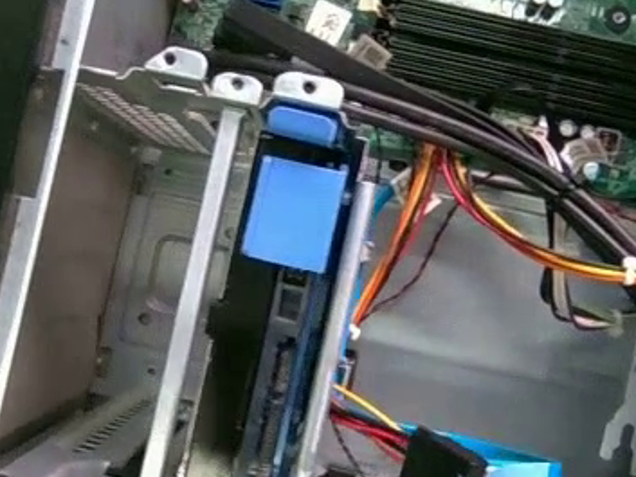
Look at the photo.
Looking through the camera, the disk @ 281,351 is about 183 mm away.
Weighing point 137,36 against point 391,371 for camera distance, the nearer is point 137,36.
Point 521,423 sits 332 mm from the camera.
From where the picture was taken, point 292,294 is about 183 mm away.
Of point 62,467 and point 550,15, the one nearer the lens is point 62,467.
